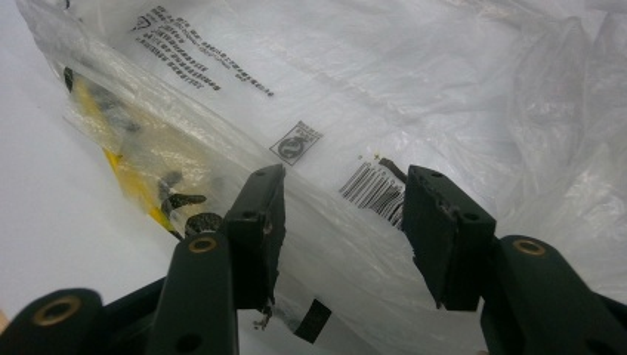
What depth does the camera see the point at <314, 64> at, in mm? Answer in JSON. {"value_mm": 195}
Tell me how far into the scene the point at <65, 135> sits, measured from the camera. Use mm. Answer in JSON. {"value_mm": 168}
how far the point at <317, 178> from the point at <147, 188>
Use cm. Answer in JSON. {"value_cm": 7.4}
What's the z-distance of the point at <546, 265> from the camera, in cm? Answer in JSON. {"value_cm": 6.1}
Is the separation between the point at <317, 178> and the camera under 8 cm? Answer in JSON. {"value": false}
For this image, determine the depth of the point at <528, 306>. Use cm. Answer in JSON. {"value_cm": 5.3}
